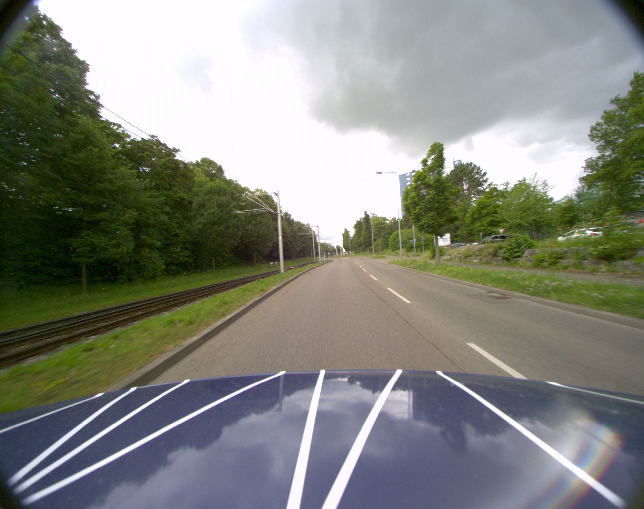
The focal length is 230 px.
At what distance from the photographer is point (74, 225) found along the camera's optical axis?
47.0 feet

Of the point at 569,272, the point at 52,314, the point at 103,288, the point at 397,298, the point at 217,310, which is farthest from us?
the point at 103,288

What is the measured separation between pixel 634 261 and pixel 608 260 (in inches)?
28.0

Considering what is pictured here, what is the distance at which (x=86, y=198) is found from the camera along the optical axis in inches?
516

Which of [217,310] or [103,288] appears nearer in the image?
[217,310]

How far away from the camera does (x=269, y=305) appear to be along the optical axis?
24.9 ft

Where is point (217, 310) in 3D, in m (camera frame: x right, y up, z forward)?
(-2.95, -1.50, 6.30)

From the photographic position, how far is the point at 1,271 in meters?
11.8

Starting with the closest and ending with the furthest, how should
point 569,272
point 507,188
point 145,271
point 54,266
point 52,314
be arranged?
1. point 52,314
2. point 569,272
3. point 54,266
4. point 145,271
5. point 507,188

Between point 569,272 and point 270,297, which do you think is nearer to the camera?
point 270,297

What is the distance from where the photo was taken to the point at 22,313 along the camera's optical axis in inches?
362

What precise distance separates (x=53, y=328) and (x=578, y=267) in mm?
19657

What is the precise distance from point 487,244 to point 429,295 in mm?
12389

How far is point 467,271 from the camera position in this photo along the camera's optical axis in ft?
42.1

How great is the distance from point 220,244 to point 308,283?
14284 mm

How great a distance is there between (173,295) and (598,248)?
20.2m

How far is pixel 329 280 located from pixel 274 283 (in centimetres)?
355

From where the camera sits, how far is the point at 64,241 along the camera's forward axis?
13.4 meters

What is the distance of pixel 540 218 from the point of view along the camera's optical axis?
114 ft

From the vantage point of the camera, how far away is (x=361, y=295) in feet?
29.5

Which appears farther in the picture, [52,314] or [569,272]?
[569,272]

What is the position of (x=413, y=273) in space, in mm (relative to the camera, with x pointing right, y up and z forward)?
(6560, -1198, 16423)

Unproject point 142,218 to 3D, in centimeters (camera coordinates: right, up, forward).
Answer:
(-1576, 332, 1975)
